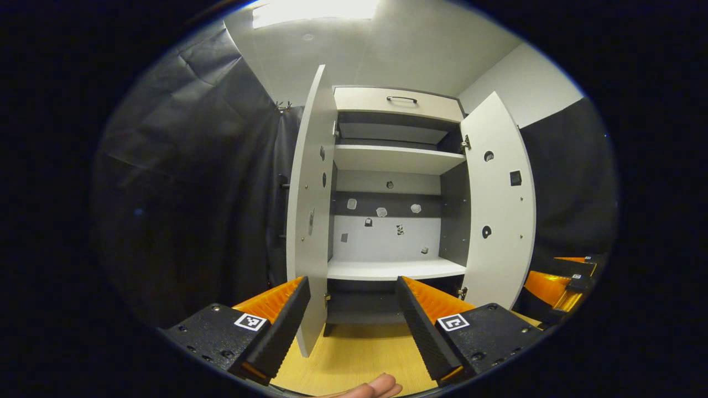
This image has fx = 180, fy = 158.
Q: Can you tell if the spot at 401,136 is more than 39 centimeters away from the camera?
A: yes
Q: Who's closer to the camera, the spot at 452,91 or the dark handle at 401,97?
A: the dark handle at 401,97
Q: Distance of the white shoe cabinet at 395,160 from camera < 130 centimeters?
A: yes
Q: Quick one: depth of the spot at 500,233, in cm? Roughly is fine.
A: 33 centimeters
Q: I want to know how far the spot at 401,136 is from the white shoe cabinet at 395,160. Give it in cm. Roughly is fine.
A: 21 centimeters
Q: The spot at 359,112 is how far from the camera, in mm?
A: 552 millimeters
